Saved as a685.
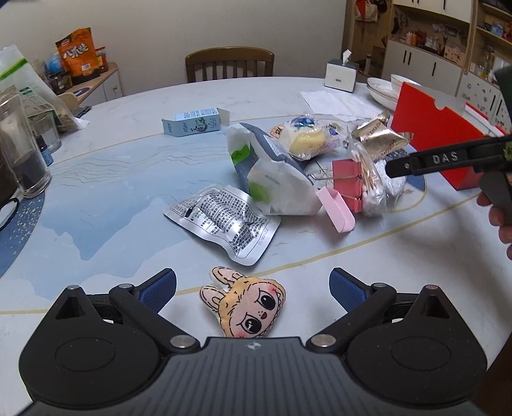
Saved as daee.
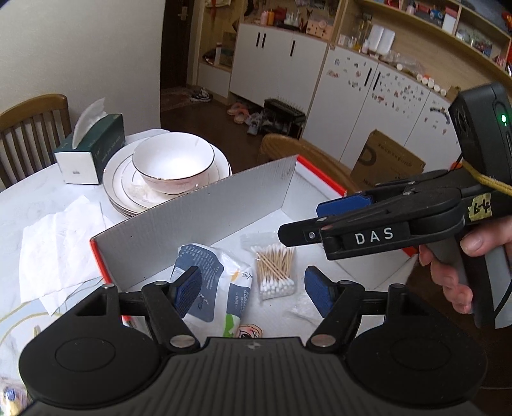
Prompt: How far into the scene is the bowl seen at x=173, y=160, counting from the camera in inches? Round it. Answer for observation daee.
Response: Close to 13 inches.

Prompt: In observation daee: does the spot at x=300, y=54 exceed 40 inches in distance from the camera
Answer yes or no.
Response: yes

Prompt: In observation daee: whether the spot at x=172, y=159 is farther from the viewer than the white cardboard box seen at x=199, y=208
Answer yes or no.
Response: yes

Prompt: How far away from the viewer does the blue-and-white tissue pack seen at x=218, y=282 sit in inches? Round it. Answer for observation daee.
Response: The blue-and-white tissue pack seen at x=218, y=282 sits about 10 inches away.

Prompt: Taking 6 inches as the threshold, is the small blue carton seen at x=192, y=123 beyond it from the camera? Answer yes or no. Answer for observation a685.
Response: yes

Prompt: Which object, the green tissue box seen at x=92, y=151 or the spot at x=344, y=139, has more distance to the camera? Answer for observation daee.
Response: The spot at x=344, y=139, by depth.

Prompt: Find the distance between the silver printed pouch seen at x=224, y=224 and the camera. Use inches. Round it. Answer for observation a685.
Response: I'd estimate 8 inches.

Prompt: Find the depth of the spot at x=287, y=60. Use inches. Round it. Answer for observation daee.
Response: It's roughly 68 inches from the lens.

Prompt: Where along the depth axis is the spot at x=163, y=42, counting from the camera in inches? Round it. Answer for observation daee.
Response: 82 inches from the camera.

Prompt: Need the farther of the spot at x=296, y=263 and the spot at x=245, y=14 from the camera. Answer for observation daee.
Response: Looks like the spot at x=245, y=14.

